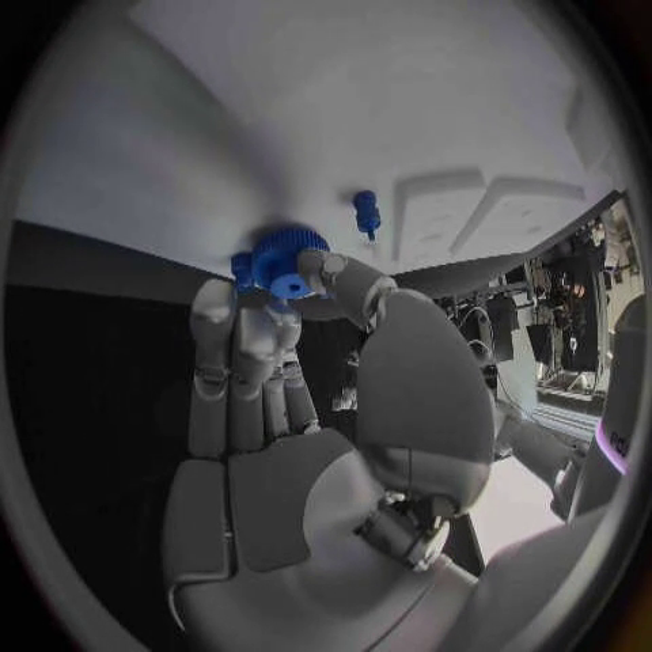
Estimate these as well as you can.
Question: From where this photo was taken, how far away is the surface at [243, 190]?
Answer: 7.7 cm

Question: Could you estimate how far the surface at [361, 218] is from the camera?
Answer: 9.2 cm

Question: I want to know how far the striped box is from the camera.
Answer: Not visible

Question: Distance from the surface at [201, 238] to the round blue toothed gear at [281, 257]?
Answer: 5.7 cm

